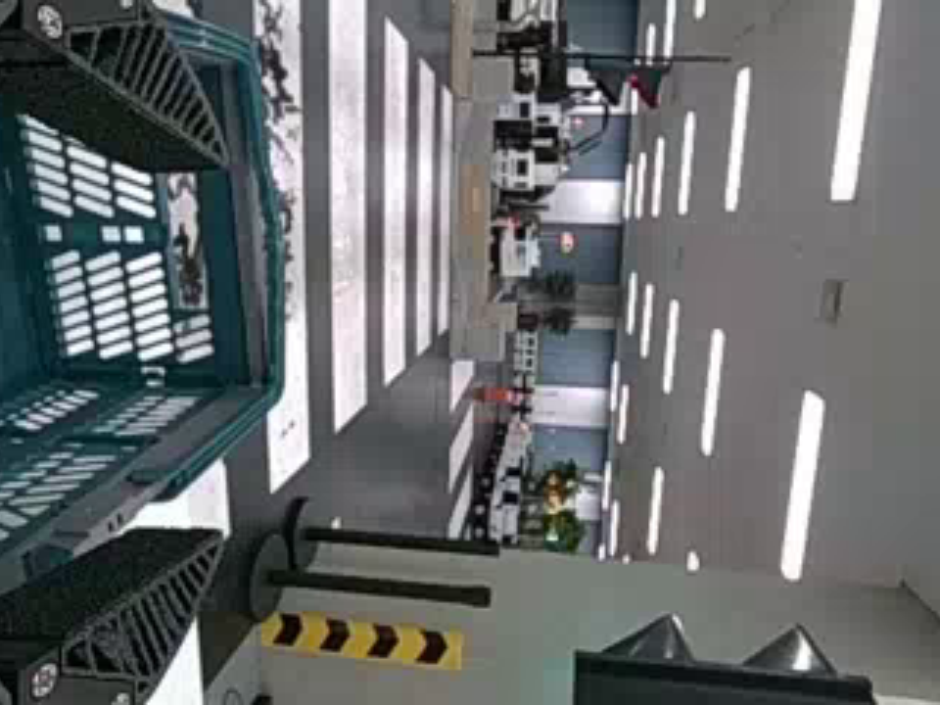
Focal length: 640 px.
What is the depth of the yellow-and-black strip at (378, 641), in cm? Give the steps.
Actual span ≈ 78.8 cm
Edges: (262, 628), (463, 652)
Span in the image = sqrt((463 - 262)^2 + (652 - 628)^2) = 202 px
Distance = focal length * actual span / span in the image = 640 * 78.8 / 202 = 249.7 cm
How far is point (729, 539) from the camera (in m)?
5.393
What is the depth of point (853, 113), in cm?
353.5
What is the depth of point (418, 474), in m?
5.321
